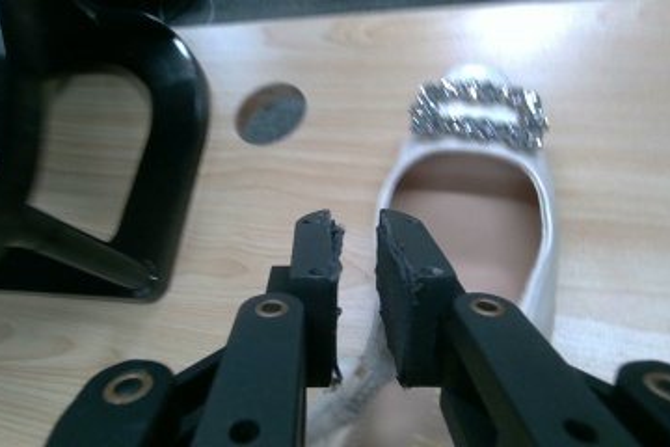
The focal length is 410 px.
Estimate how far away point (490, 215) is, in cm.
19.9
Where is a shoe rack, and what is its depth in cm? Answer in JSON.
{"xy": [175, 144], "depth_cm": 25.9}
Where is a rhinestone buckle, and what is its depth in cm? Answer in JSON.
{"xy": [477, 112], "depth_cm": 18.8}
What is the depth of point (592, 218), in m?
0.19
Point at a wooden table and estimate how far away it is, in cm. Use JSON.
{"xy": [637, 140], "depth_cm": 19.7}
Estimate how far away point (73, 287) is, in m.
0.23
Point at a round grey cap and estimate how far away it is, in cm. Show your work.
Position in the image: (270, 112)
Edges: (244, 140), (295, 88)
Size in pixels = √((295 − 244)² + (140 − 88)²) = 73 px
Physical size ≈ 4.9 cm
Distance from the camera = focal length × physical size ÷ size in pixels = 410 × 4.9 ÷ 73 = 27.5 cm
